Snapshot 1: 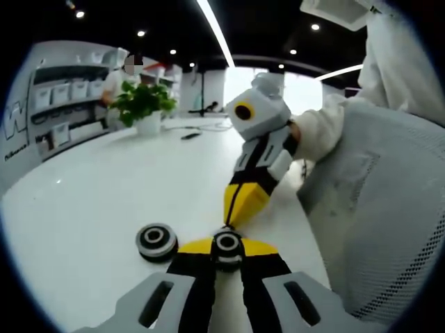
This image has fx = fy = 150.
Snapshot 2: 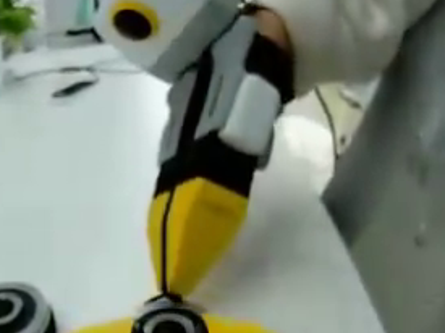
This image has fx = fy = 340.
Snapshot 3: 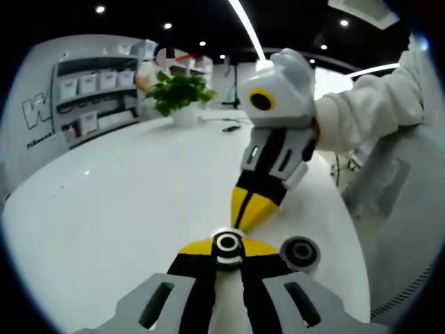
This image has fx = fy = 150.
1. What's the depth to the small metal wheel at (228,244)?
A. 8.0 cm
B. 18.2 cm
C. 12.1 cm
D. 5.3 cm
C
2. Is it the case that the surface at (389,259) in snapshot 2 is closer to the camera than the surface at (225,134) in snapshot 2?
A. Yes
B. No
B
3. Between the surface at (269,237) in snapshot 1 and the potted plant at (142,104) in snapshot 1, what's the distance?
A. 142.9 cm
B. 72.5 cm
B
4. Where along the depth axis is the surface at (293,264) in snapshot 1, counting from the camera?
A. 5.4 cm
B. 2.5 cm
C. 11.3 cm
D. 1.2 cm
C
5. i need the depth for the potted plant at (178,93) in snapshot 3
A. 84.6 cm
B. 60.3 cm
B
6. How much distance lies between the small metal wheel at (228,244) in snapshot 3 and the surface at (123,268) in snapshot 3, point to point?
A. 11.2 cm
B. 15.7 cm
A
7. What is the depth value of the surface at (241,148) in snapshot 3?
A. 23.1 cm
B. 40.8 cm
B
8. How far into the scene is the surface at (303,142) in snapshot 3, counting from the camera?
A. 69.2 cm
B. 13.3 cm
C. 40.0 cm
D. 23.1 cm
B
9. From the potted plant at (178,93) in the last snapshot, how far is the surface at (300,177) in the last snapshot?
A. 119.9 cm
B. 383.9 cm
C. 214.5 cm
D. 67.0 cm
D
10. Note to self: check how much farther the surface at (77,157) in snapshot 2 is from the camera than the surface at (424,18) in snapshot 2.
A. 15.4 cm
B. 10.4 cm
B
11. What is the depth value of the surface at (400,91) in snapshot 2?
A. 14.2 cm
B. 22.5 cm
B
